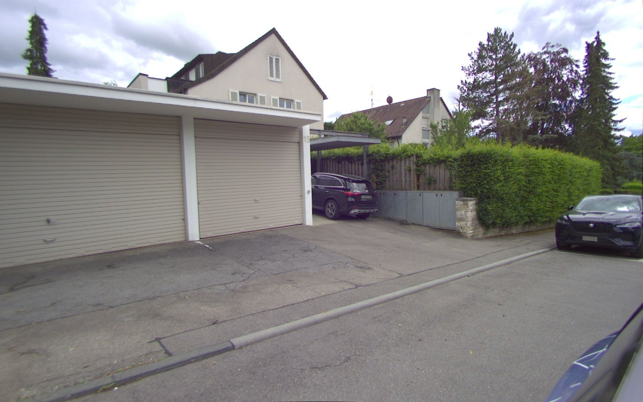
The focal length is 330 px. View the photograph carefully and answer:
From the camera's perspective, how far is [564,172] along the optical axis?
14377 mm

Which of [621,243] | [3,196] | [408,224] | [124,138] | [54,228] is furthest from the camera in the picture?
[408,224]

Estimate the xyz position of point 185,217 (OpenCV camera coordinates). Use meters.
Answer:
(-3.34, 0.49, 8.44)

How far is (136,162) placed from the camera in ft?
25.3

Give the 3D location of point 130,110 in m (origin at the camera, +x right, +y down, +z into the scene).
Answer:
(-4.19, -1.89, 7.47)

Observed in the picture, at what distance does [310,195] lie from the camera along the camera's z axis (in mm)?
13168

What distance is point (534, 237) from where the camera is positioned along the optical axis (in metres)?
11.4

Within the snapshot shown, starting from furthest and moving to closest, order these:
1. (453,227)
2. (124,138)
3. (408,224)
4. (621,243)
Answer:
(408,224) → (453,227) → (621,243) → (124,138)

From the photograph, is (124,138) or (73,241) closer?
(73,241)

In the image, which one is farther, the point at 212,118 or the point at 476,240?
the point at 476,240

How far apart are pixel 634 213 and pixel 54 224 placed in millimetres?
13845

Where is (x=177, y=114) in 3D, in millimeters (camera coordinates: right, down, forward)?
(-3477, -1987, 8301)

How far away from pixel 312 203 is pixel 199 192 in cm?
538

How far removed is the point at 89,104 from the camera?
269 inches

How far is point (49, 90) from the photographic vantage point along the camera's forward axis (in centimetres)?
580

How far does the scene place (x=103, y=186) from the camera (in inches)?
287

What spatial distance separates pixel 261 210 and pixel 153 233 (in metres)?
2.99

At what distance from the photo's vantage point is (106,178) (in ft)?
24.0

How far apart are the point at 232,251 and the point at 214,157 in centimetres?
285

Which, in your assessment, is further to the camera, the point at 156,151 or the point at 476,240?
the point at 476,240

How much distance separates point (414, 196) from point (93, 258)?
9.93 m

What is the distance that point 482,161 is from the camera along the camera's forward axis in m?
10.8

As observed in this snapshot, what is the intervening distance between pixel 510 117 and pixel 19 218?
42.6m
